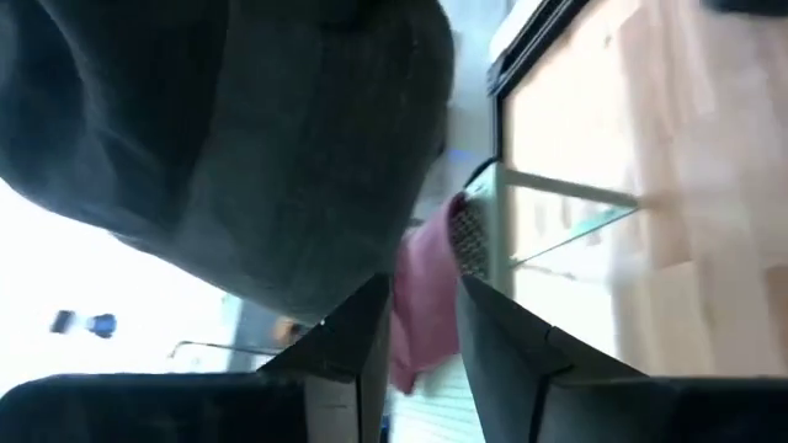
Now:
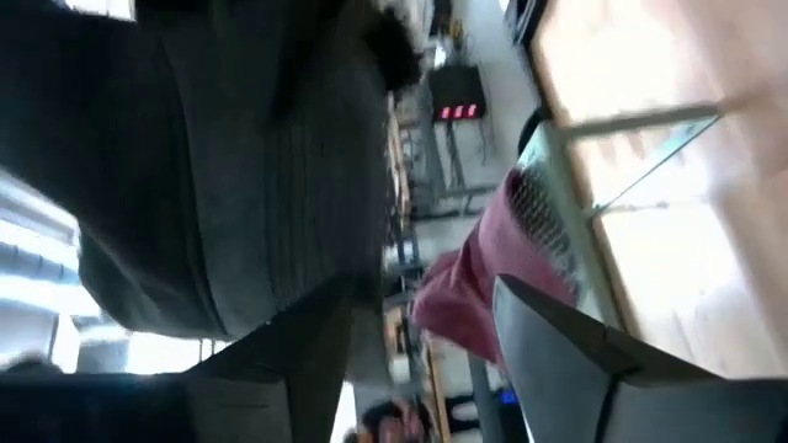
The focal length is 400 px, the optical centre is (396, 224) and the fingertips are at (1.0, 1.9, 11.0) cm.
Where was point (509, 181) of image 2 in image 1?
[453, 202]
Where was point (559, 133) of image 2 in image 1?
[506, 175]
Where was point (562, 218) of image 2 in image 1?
[490, 256]
